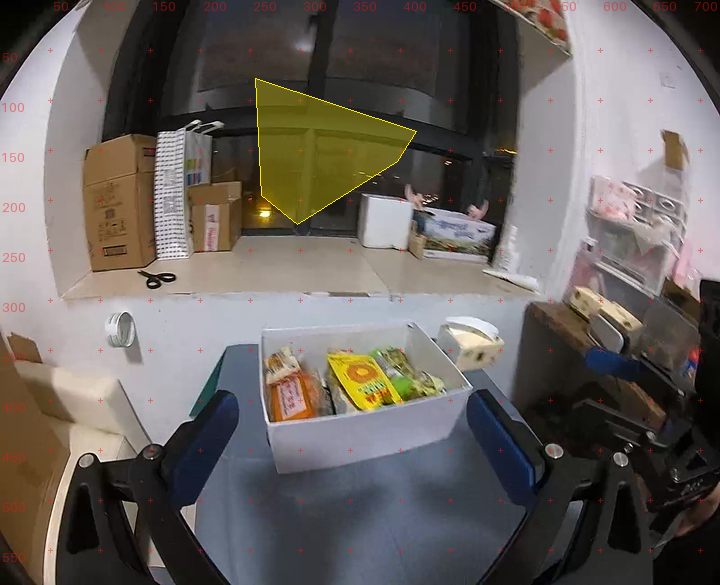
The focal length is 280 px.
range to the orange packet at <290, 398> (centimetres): 35.8
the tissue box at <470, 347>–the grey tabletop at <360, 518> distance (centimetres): 40.3
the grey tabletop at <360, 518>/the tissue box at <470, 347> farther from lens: tissue box
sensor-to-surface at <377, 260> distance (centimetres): 83.4
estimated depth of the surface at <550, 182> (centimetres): 65.8
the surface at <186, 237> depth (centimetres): 69.6
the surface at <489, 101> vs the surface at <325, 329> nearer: surface at <325, 329>
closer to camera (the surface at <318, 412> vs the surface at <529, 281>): surface at <318, 412>
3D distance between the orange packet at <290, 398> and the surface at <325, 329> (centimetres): 15.3
